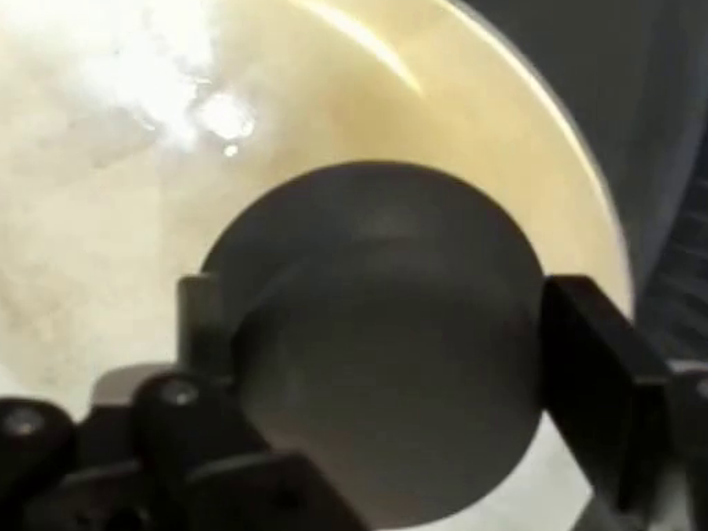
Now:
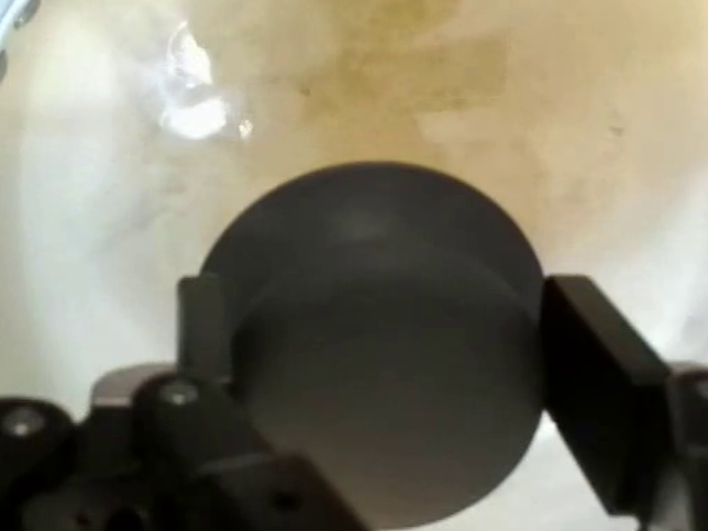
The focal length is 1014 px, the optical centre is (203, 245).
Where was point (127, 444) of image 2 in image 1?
on the gripper
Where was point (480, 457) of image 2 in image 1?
moved
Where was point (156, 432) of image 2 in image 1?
on the gripper
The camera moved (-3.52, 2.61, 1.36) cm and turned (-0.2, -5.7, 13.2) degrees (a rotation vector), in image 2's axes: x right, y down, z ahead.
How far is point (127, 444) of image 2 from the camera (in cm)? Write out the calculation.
Match in image 1: it moves with the camera, so can't triangulate
Depth by eye ~ 12.3 cm
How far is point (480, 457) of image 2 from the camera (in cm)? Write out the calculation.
Match in image 1: it moved, so can't triangulate
Depth by eye ~ 16.5 cm
